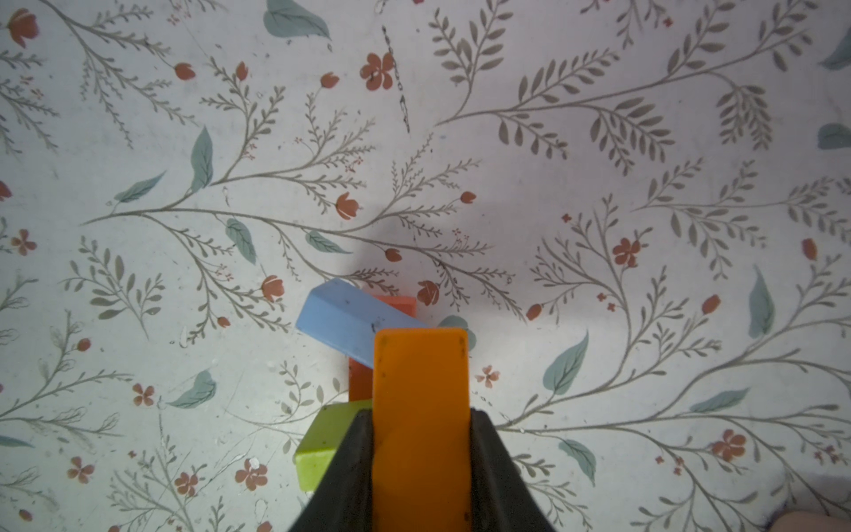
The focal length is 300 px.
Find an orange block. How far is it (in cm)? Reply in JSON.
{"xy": [421, 401], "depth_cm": 8.6}
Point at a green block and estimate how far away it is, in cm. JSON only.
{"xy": [332, 422], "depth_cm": 12.1}
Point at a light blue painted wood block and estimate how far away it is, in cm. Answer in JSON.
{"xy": [344, 316], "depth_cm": 10.4}
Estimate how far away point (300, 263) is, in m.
0.147
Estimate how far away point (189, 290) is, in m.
0.150
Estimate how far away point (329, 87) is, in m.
0.140
